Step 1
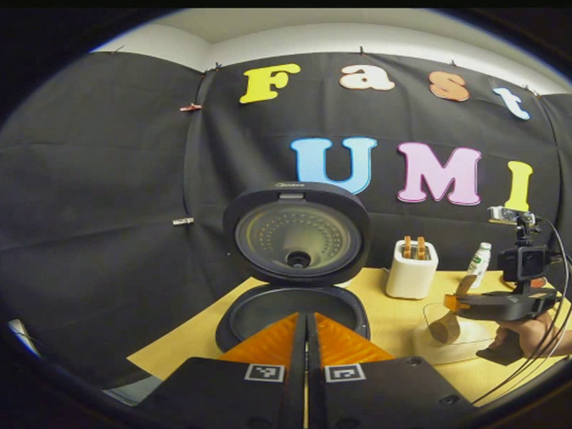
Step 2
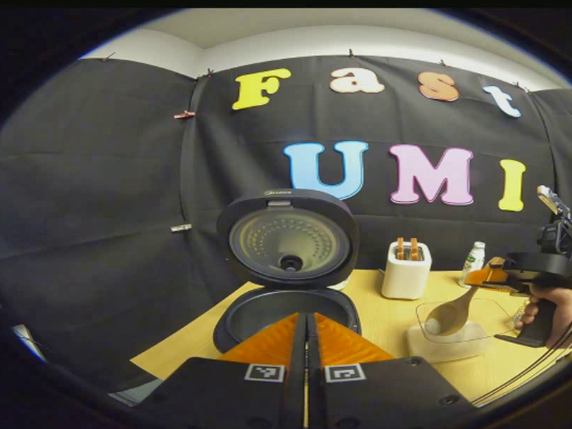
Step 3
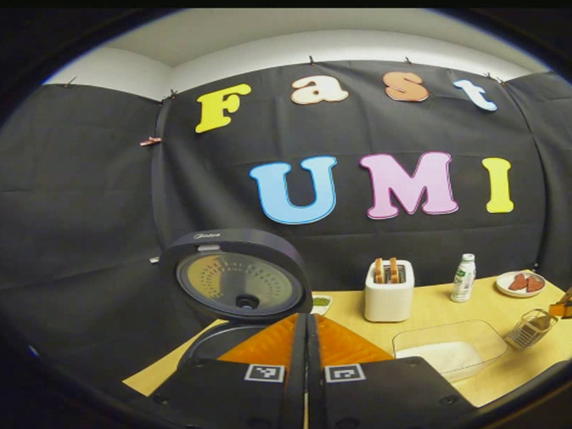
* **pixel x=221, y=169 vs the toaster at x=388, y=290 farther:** pixel x=221, y=169
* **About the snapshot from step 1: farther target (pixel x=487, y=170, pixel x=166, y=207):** pixel x=166, y=207
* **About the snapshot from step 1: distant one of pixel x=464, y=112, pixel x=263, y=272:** pixel x=464, y=112
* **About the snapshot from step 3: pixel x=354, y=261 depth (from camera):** 33.2 inches
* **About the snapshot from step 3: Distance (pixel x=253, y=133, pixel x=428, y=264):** 36.6 inches
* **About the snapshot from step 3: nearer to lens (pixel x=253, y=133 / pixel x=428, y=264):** pixel x=428, y=264
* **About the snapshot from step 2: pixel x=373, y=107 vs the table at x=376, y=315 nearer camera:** the table at x=376, y=315
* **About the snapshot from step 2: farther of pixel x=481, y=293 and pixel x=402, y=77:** pixel x=402, y=77
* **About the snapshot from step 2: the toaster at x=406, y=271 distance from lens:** 21.6 inches
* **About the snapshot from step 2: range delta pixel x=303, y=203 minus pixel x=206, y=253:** -32.2 inches
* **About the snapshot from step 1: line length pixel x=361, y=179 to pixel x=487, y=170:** 21.9 inches
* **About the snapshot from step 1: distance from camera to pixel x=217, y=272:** 45.5 inches
